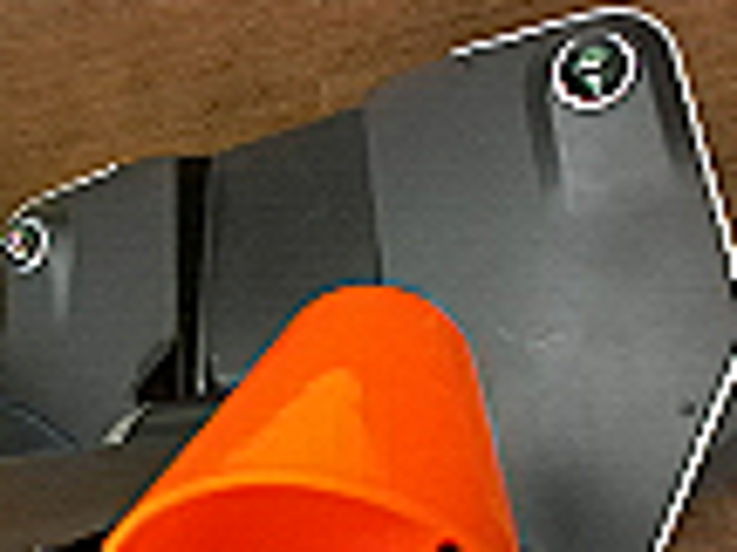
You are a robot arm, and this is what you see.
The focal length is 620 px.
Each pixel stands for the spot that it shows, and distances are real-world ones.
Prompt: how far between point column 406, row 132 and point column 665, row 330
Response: 9.2 inches

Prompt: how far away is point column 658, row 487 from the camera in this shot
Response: 13.6 inches

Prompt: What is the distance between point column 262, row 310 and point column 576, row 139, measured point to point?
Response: 11.2 inches

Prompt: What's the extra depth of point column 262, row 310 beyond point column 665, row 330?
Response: 6.4 inches

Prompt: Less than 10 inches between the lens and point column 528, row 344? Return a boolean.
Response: false

